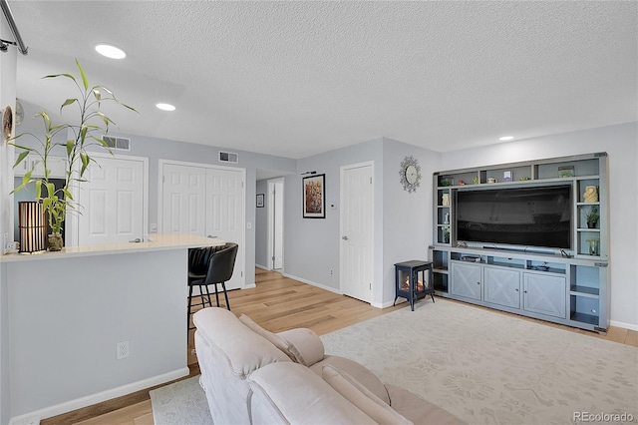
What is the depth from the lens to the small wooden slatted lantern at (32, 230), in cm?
179.8
